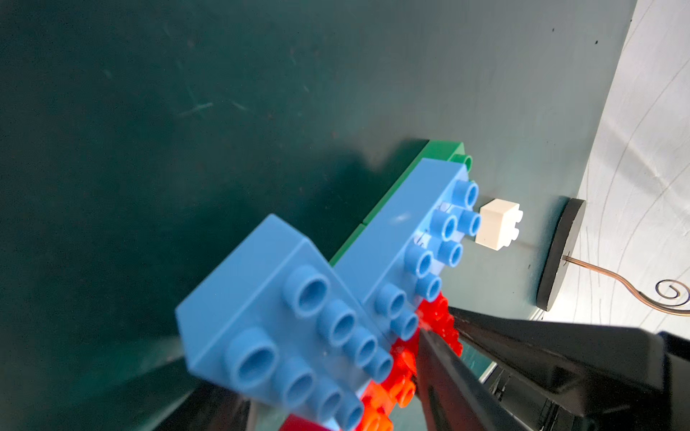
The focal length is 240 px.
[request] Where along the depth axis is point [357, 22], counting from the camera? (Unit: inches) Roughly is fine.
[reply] 3 inches
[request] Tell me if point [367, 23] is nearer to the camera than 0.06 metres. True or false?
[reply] false
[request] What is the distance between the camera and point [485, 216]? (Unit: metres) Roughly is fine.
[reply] 0.20 metres
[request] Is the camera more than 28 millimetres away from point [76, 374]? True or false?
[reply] true
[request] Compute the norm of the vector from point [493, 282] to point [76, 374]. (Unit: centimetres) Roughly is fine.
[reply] 32 centimetres
